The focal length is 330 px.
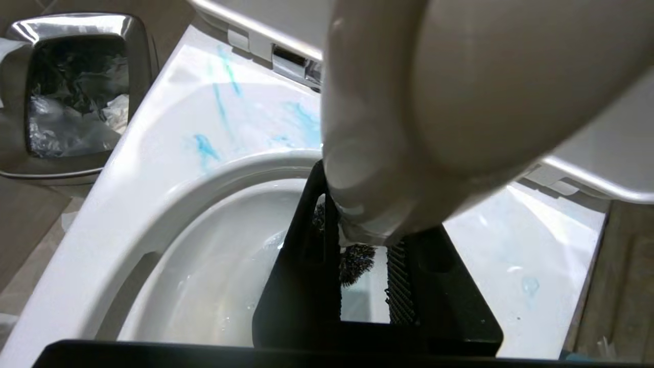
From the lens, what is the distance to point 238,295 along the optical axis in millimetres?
376

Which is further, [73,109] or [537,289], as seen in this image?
[73,109]

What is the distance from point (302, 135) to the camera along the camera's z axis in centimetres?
27.2

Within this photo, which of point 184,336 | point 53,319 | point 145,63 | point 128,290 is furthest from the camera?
point 145,63

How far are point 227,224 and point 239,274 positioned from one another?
74 millimetres

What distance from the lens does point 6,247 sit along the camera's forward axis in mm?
574

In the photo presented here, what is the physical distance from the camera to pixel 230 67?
28.0 centimetres

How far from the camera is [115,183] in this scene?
25.4cm

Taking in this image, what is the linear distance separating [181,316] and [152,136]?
0.188 m

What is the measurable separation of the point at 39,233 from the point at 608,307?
43.69 inches

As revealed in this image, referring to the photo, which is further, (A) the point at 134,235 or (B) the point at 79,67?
(B) the point at 79,67

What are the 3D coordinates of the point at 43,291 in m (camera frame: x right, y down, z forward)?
(-0.202, 0.076, 0.230)

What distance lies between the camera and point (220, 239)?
34.3cm

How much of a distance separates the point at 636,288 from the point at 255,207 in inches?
30.98

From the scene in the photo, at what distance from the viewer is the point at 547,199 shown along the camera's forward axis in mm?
271

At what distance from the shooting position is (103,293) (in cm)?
23.9

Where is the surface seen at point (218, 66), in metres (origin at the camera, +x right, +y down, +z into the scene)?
(-0.094, -0.100, 0.280)

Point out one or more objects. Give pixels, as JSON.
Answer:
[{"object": "white handle", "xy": [409, 128]}]
